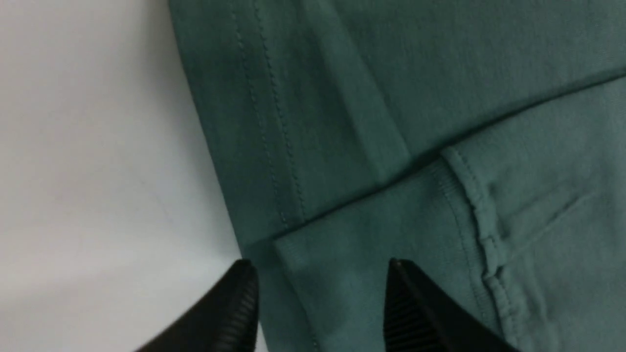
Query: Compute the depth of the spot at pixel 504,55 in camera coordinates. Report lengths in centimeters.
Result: roughly 12.9 cm
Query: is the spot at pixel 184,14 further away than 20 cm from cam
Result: no
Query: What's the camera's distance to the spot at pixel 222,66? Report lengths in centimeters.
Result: roughly 12.4 cm
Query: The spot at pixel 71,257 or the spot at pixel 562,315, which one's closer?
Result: the spot at pixel 71,257
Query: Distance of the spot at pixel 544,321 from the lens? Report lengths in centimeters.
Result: roughly 16.3 cm
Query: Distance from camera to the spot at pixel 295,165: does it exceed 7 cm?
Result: yes
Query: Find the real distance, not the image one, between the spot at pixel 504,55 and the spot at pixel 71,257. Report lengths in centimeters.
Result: roughly 14.2 cm
